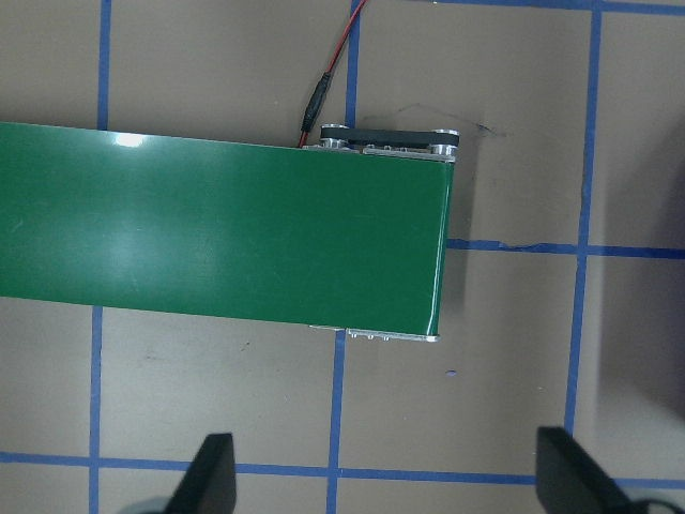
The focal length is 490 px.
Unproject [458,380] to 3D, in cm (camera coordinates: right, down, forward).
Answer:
(11.2, 12.9, 50.3)

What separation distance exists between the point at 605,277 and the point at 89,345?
1.722 feet

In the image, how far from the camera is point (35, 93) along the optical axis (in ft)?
1.583

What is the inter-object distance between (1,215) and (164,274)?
0.498ft

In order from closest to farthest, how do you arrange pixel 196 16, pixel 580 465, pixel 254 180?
pixel 580 465
pixel 254 180
pixel 196 16

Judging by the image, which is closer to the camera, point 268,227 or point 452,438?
point 268,227

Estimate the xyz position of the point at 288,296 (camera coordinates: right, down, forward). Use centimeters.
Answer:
(-5.2, 3.7, 42.8)

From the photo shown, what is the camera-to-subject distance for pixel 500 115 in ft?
1.603

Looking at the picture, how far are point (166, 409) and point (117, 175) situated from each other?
239 millimetres

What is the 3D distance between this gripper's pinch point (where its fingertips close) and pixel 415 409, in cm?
36.3

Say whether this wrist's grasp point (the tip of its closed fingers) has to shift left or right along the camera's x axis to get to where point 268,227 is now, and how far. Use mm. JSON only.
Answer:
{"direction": "left", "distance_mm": 80}

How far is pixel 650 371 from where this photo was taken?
504 millimetres

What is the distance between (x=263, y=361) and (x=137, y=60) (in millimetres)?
322

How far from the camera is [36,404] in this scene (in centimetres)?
50.1

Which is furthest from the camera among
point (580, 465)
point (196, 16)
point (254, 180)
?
point (196, 16)

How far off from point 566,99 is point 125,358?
1.676ft

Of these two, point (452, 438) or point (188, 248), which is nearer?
point (188, 248)

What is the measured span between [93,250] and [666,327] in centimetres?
55.5

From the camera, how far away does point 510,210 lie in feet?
1.621

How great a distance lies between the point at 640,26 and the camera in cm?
48.4

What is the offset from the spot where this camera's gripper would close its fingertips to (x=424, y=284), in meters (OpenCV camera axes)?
(0.054, -0.034, 0.269)

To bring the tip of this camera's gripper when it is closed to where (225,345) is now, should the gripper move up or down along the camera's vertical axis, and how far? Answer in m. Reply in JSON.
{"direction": "down", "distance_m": 0.032}

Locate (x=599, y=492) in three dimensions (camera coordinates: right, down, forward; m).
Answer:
(0.056, 0.053, 0.110)

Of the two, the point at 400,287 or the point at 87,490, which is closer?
the point at 400,287

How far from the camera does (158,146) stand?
42.3cm

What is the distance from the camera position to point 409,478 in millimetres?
508

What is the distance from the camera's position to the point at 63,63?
1.578 ft
